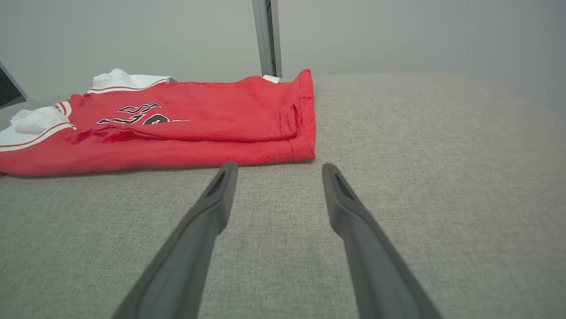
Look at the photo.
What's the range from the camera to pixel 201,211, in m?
0.077 m.

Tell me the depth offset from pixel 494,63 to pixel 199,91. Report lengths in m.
-0.237 m.

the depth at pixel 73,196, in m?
0.191 m.

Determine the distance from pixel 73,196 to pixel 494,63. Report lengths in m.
0.923 m.

